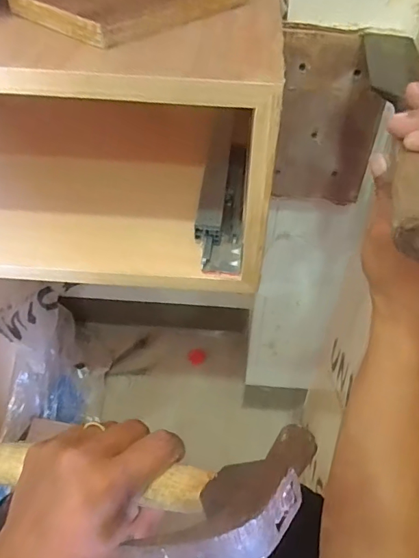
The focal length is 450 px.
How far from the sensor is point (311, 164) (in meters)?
0.589

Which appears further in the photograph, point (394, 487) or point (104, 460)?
point (394, 487)

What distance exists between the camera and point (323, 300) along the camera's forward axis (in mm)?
758

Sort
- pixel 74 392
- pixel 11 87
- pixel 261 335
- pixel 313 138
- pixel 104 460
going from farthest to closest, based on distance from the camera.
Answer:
pixel 74 392
pixel 261 335
pixel 313 138
pixel 11 87
pixel 104 460

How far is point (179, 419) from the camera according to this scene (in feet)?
3.554

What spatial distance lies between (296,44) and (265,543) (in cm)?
47.4

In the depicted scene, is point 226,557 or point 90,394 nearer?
point 226,557

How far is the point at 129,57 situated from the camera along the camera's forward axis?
37.8cm

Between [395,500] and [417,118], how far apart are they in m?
0.268

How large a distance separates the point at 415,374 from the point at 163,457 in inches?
7.56

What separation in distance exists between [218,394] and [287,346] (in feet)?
1.036

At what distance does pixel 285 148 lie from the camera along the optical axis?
589 mm

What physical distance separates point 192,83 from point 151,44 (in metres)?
0.079

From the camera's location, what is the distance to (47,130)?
2.101ft

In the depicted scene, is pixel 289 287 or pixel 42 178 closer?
pixel 42 178

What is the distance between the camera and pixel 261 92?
13.70 inches

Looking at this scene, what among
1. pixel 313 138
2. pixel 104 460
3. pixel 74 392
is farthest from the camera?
pixel 74 392

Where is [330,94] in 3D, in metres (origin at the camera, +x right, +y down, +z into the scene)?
(0.137, -0.206, 0.522)

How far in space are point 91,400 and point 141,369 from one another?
0.465 feet

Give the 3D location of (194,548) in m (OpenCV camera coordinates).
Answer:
(-0.007, 0.128, 0.204)

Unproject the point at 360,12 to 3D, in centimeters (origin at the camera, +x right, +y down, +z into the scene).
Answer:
(15.6, -27.2, 48.1)

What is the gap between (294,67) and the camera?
1.668 feet

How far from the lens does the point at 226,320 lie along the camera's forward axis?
1.291m
